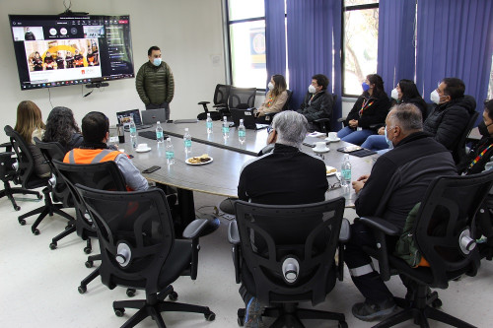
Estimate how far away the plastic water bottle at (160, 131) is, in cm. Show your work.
Edge pixels: (157, 121), (161, 143)
Actual span: about 22.6 cm
Span in the image = sqrt((161 - 157)^2 + (143 - 121)^2) = 22 px
Focal length: about 410 px
Depth = focal length * actual span / span in the image = 410 * 22.6 / 22 = 421.2 cm
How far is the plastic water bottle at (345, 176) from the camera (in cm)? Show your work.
Edge pixels: (345, 153), (345, 194)
Actual span: about 26.7 cm
Span in the image = 194 - 153 = 41 px
Depth = focal length * actual span / span in the image = 410 * 26.7 / 41 = 267.0 cm
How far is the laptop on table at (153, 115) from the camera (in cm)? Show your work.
Edge pixels: (141, 117), (165, 115)
Actual span: about 31.0 cm
Span in the image = sqrt((165 - 141)^2 + (117 - 115)^2) = 24 px
Depth = focal length * actual span / span in the image = 410 * 31.0 / 24 = 529.6 cm
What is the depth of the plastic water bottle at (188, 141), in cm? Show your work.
Edge pixels: (186, 127), (188, 157)
Actual span: about 27.3 cm
Span in the image = sqrt((188 - 186)^2 + (157 - 127)^2) = 30 px
Depth = focal length * actual span / span in the image = 410 * 27.3 / 30 = 373.1 cm
